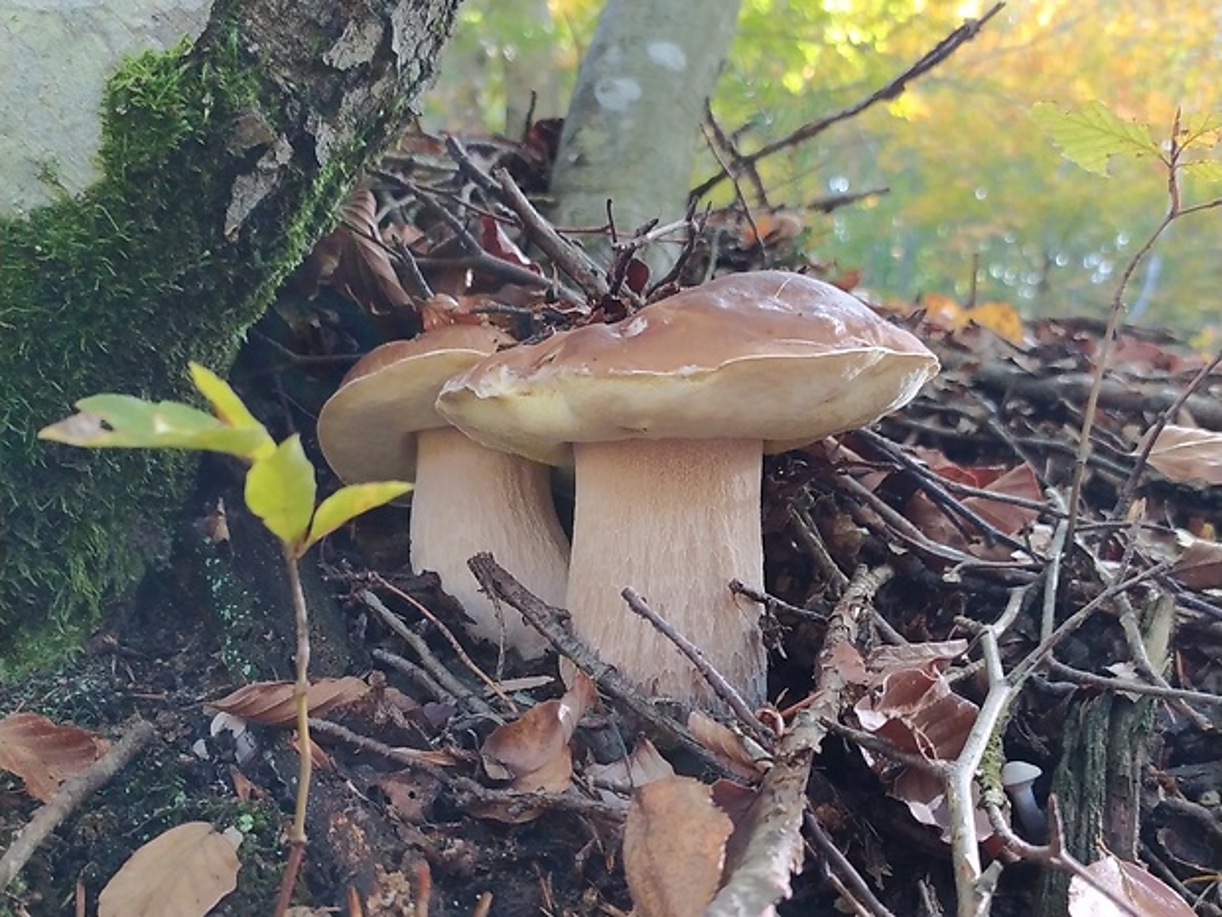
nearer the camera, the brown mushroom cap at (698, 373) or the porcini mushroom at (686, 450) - the brown mushroom cap
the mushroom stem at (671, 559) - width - 2.7 inches
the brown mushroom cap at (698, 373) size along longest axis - 6.1 inches
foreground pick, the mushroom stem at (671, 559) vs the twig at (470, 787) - the twig
